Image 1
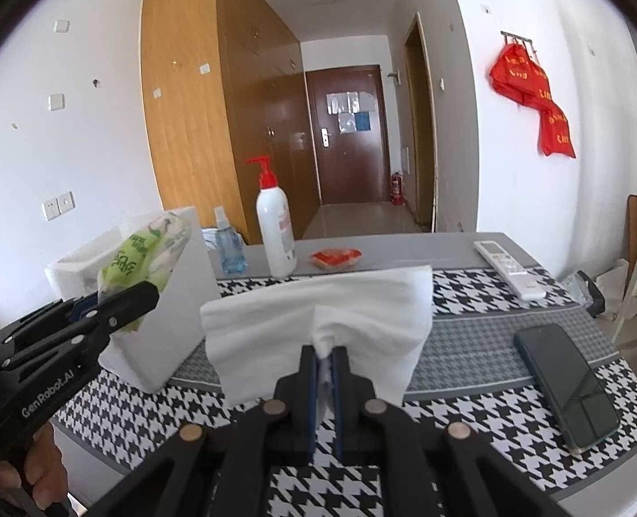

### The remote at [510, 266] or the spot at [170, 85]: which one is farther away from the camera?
spot at [170, 85]

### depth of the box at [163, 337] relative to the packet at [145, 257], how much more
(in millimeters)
112

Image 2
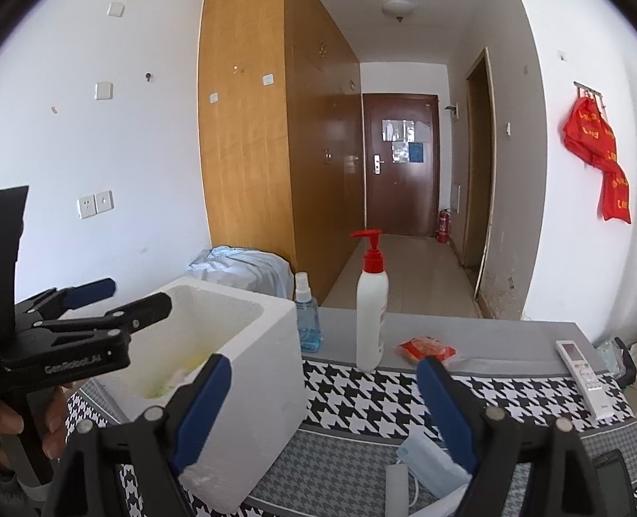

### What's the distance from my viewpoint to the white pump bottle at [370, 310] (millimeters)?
335

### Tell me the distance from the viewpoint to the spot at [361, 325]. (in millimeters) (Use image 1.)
115

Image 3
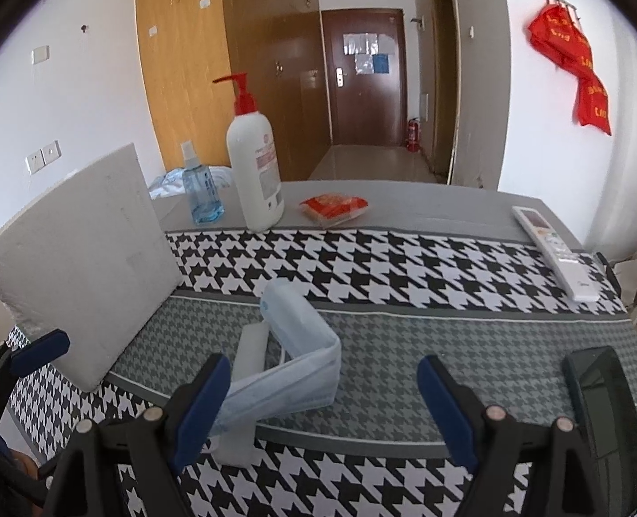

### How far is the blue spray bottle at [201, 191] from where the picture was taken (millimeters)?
357

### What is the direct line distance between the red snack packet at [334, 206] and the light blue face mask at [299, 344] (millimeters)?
195

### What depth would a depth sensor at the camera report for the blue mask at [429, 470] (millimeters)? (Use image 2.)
185

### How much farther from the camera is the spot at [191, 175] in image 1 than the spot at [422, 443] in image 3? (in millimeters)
1328

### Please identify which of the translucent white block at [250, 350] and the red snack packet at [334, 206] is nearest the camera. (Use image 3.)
translucent white block

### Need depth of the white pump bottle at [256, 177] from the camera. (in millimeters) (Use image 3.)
299

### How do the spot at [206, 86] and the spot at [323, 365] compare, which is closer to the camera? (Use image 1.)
spot at [323, 365]

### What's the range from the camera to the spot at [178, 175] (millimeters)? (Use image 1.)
1463

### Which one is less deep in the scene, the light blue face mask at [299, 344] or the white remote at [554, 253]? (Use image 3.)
light blue face mask

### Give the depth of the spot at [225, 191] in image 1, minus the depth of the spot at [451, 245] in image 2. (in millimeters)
-1720

